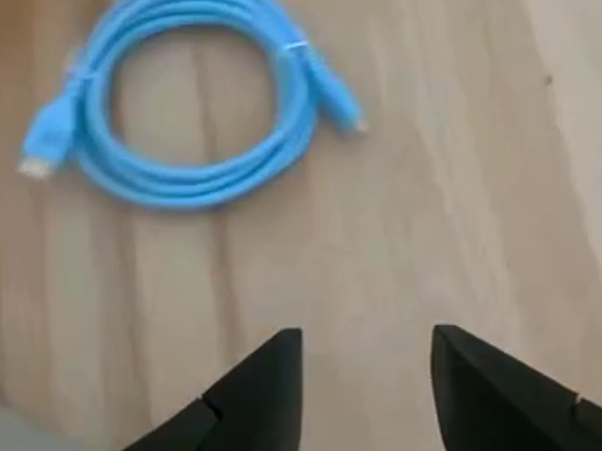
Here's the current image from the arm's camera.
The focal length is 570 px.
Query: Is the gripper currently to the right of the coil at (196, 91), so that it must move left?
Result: Yep.
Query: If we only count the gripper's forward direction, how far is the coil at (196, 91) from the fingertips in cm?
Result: 22.3 cm.
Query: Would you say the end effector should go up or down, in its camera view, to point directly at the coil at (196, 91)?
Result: Up.
